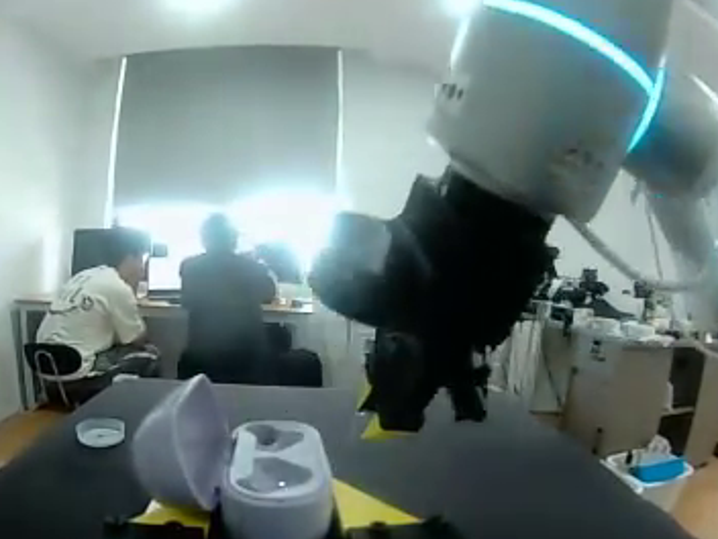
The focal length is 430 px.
which is nearer, point (362, 529) or point (125, 96)
Answer in a sentence. Comparing point (362, 529) with point (125, 96), the nearer to the camera is point (362, 529).
Is it point (194, 88) or point (45, 413) that's closer to the camera? Answer in a sentence. Checking point (194, 88) against point (45, 413), the one with less depth is point (45, 413).
Tell me the distance from the viewpoint to point (284, 70). Report lengths in cm. Round it. Answer in a sentence. Measured from the camera, point (284, 70) is 272 cm away.
Which is farther out, point (411, 264) or point (621, 497)? Answer in a sentence. Of the two, point (411, 264) and point (621, 497), the farther is point (621, 497).
What's the length of the vector from point (362, 529) to point (621, 497)? Report lengths in cm. Round it. Answer in a sentence. From point (362, 529) to point (621, 497) it is 43 cm.
